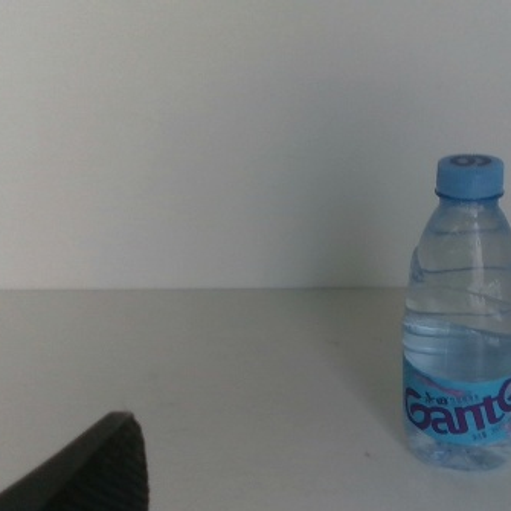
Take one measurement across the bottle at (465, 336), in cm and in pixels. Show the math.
Physical span ≈ 16.4 cm
Opposite edges: (465, 154), (465, 469)
Span in the image = 469 - 154 = 315 px
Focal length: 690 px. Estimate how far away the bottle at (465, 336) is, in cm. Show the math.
Depth = focal length * physical span / span in the image = 690 * 16.4 / 315 = 35.9 cm
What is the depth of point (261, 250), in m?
0.579
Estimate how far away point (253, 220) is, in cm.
56.7
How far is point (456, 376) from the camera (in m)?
0.343
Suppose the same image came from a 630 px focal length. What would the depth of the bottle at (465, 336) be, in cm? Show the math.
Depth = focal length * physical span / span in the image = 630 * 16.4 / 315 = 32.8 cm
